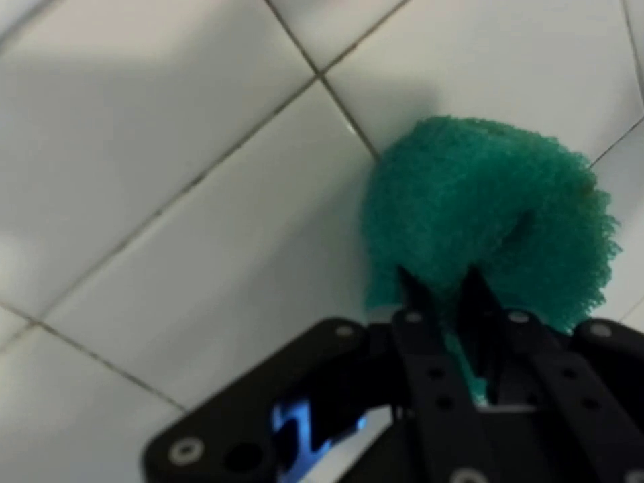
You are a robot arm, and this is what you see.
Q: Depth of point (151, 244) from the viewer?
A: About 15.5cm.
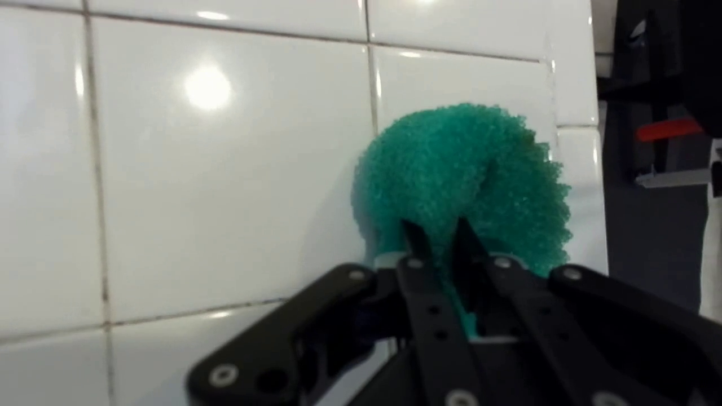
Q: Depth of point (571, 140) from the viewer?
A: About 24.8cm.
